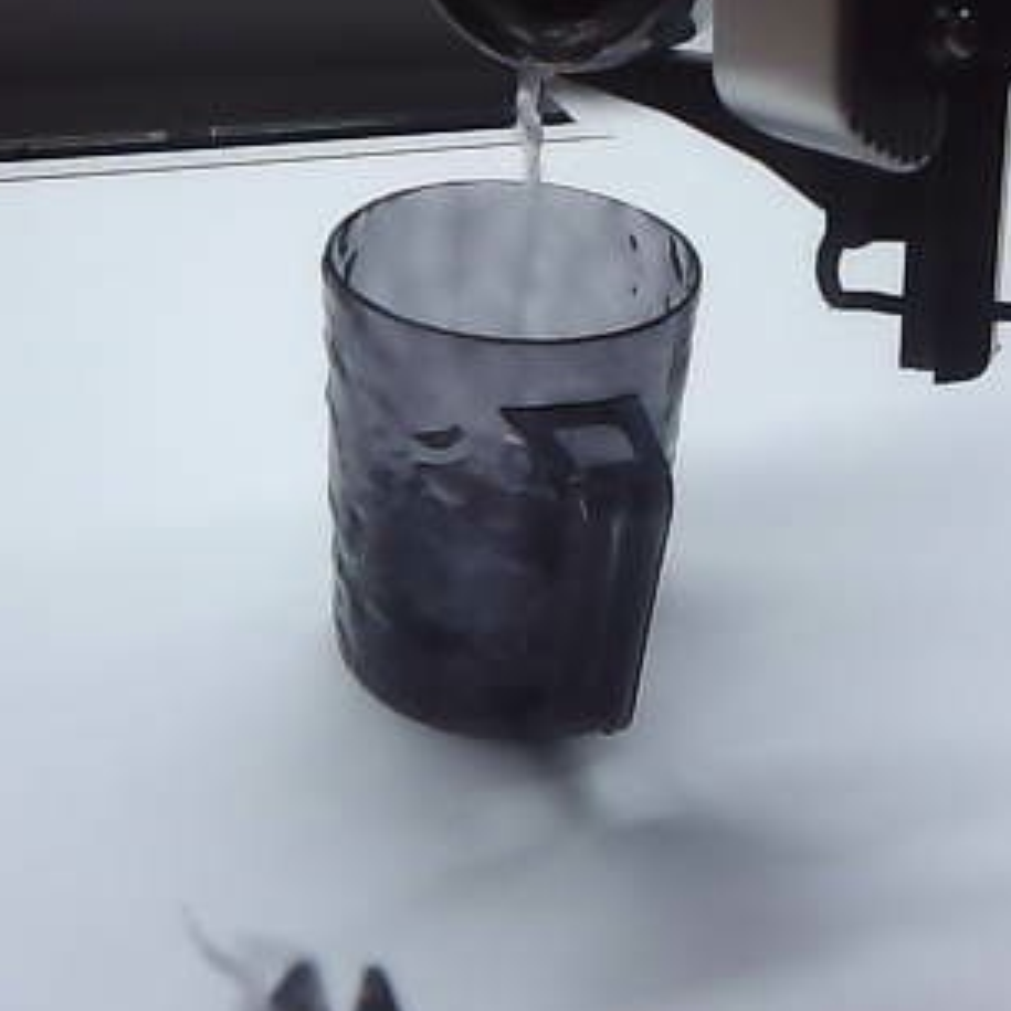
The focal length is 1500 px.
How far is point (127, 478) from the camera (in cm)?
39.9
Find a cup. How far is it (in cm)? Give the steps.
Location: (482, 601)
Edge pixels: (452, 727), (523, 185)
Apparent size = √((523 - 452)² + (727 - 185)²) = 547 px
Actual size ≈ 11.8 cm
Depth = focal length × actual size / apparent size = 1500 × 11.8 / 547 = 32.4 cm
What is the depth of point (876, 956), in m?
0.277
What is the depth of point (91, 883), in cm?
28.3
